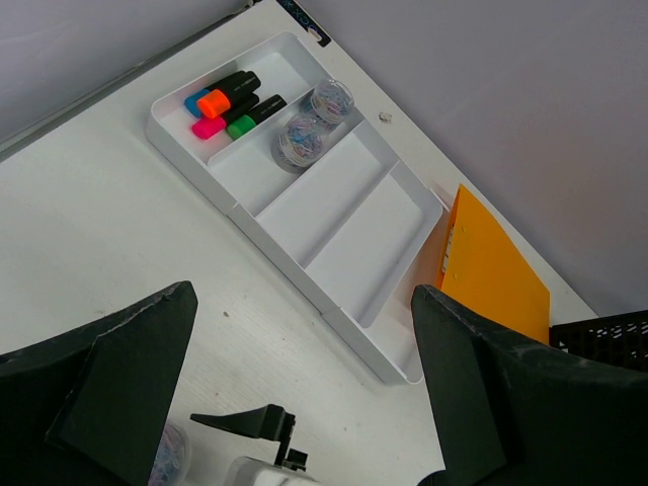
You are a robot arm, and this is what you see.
Input: Estimate the straight-line distance from the gripper tips to the blue highlighter at (192, 101). Give it in inches.
Output: 15.8 inches.
Input: What is the lateral distance, with direction, from the gripper tips to the pink highlighter at (206, 127) (inches)?
Output: Left: 5.0 inches.
Input: What advance is still needed to bring the fingertips level with the pink highlighter at (206, 127) (inches)?
Output: 12.8 inches.
